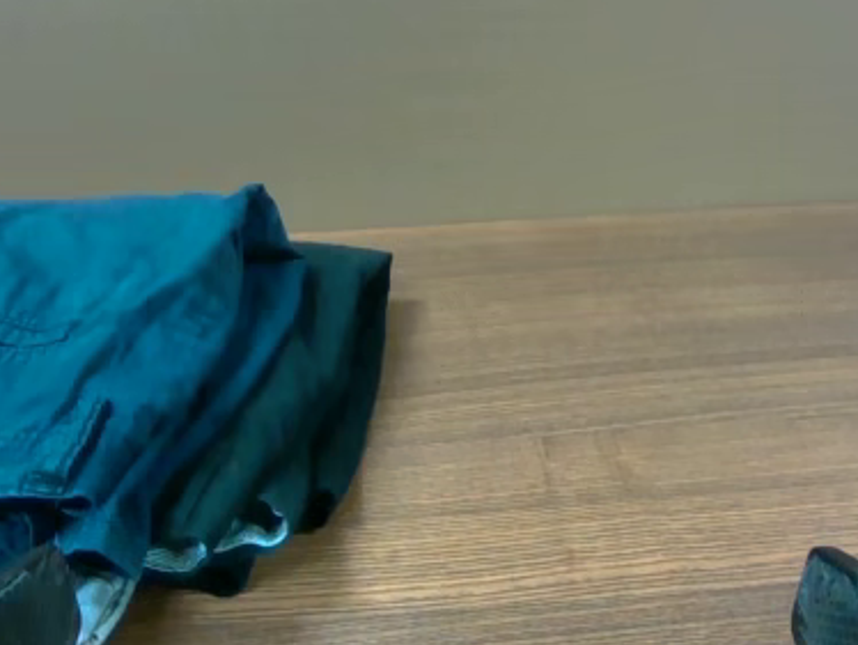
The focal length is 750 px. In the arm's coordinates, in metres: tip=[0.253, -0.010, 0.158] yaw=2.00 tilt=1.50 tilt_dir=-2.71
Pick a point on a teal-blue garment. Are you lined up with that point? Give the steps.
Teal-blue garment: pixel (260, 492)
Spot straight below the gripper: below the image
Offset right in the image ≈ -0.072 m
Offset up in the image ≈ 0.147 m
Image right, in the arm's axes = (cos(yaw), sin(yaw)) = (cos(2.00), sin(2.00)) = (-0.416, 0.909)
Image up, in the arm's axes = (-sin(yaw), cos(yaw)) = (-0.909, -0.416)
Move = offset right · image right + offset up · image up = -0.072 · (-0.416, 0.909) + 0.147 · (-0.909, -0.416) = (-0.104, -0.127) m
New position = tip + move = (0.253, -0.010) + (-0.104, -0.127) = (0.149, -0.137) m
Distance to move = √((-0.104)² + (-0.127)²) = 0.164 m
Lined up (within 0.02 m)? 0.164 ≥ 0.02, so no
